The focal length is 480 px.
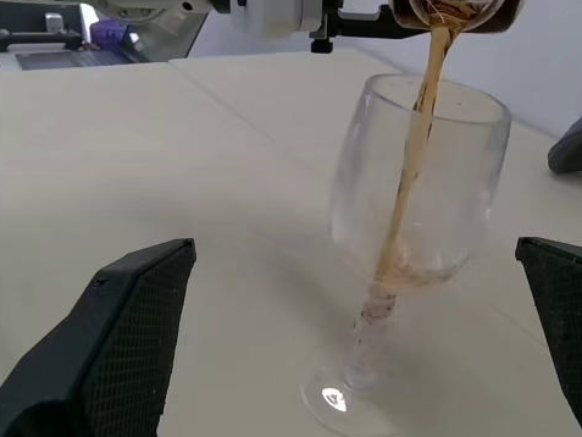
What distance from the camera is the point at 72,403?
58 mm

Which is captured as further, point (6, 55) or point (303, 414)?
point (6, 55)

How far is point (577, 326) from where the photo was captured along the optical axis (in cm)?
8.0

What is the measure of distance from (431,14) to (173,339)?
0.490ft

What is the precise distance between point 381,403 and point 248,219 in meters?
0.188

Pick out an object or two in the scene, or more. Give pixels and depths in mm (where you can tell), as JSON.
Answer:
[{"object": "wine glass", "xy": [413, 191]}, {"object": "drink", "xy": [413, 160], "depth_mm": 169}]

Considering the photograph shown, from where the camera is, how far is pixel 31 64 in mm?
1022

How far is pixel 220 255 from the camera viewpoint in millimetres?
356

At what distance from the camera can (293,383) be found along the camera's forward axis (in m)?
0.271

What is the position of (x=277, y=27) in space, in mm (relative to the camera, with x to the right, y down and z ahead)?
(-6, -87, 217)

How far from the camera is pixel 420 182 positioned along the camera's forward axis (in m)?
0.173

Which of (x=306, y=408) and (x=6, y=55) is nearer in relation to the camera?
(x=306, y=408)

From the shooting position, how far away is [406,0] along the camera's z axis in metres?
0.178

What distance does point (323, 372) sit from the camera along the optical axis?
0.280 meters

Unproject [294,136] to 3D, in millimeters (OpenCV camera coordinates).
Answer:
(5, -95, 554)

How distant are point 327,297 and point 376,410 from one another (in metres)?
0.088

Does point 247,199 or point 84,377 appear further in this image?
point 247,199

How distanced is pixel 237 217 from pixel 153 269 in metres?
0.319
